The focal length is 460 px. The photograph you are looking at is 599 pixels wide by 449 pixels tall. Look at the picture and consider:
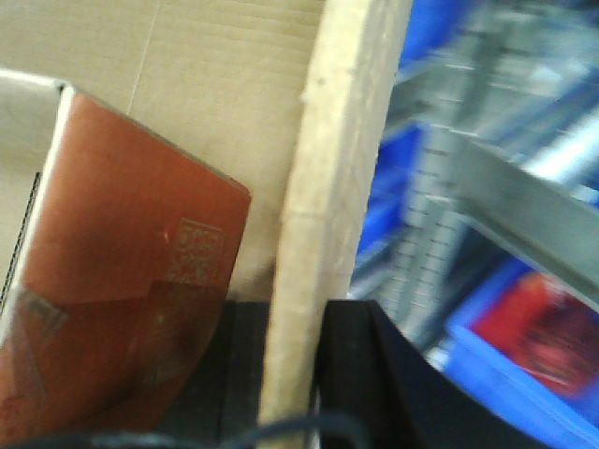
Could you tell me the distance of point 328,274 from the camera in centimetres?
9.3

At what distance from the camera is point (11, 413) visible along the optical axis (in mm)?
111

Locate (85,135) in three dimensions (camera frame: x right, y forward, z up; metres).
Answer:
(-0.053, 0.116, 0.019)

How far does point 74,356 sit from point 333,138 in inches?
4.03

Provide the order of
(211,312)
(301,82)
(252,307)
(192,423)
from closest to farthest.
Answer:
1. (192,423)
2. (252,307)
3. (211,312)
4. (301,82)

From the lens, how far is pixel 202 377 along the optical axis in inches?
3.36

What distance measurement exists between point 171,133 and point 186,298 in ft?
0.423

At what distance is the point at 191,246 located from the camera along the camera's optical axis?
179 millimetres

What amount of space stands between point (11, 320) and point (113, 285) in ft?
0.114

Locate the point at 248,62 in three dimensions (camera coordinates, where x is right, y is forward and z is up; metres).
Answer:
(-0.031, 0.278, 0.089)

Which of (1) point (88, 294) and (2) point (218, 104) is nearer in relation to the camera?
(1) point (88, 294)

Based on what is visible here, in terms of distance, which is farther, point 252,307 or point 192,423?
point 252,307

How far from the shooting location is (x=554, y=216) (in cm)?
44.9

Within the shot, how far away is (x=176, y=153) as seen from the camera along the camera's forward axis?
156 mm

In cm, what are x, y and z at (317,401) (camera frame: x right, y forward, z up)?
(0.4, 9.2, -3.8)

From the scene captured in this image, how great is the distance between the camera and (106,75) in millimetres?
295

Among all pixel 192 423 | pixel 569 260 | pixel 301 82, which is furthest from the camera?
pixel 569 260

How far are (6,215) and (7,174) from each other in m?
0.026

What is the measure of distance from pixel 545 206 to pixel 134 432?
425 mm

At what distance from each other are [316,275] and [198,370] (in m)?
0.032

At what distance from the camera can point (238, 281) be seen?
0.251m

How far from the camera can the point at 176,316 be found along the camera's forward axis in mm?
182

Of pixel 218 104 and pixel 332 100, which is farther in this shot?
pixel 218 104
